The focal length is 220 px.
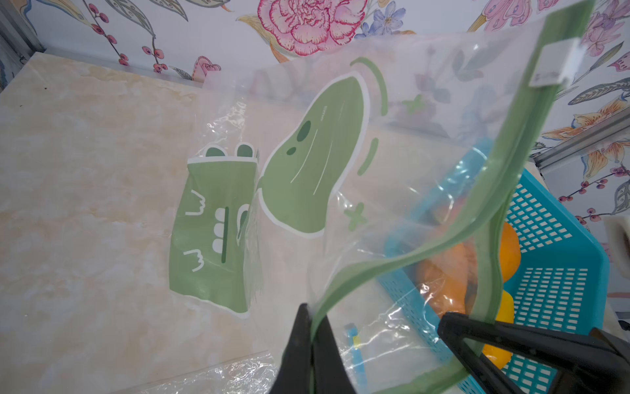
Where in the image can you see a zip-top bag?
(314, 153)

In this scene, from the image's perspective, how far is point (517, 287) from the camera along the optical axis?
404 millimetres

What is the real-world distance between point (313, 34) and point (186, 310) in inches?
16.27

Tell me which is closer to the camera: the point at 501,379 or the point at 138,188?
the point at 501,379

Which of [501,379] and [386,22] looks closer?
[501,379]

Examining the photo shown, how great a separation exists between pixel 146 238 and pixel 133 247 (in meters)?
0.01

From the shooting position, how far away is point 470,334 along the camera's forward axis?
0.464 ft

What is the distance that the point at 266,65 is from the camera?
1.327 ft

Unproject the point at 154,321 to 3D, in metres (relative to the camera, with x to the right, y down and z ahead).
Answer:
(-0.177, 0.137, 0.248)

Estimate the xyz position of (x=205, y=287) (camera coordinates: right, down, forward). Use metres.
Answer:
(-0.133, 0.112, 0.276)

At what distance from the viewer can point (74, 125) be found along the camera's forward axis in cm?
31.6

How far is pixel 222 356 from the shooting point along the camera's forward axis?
0.827ft

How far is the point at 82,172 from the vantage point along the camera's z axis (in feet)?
0.96

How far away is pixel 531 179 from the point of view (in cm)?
39.3

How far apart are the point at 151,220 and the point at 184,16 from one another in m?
0.29

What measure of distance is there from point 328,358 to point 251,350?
0.25 metres

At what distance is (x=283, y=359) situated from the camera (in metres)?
0.07

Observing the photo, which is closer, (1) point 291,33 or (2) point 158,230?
(2) point 158,230
